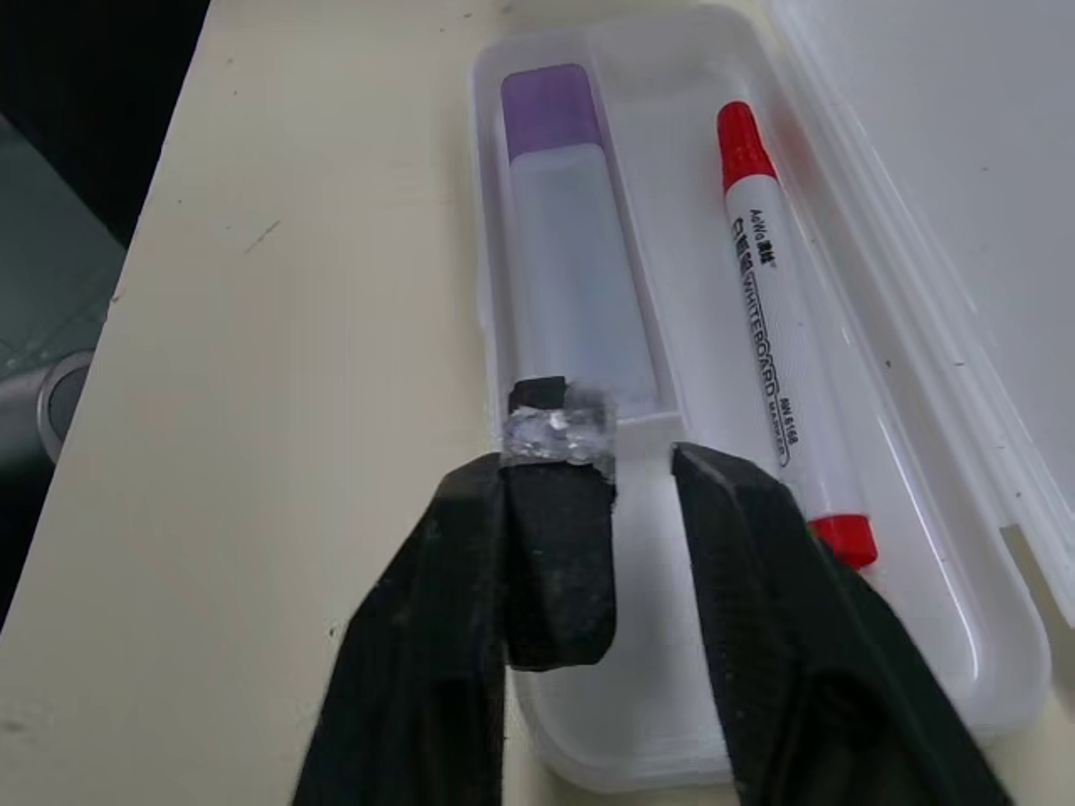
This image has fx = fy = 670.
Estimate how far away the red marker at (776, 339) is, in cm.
15.1
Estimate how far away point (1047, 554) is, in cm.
12.8
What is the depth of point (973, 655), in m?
0.121
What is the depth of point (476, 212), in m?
0.188
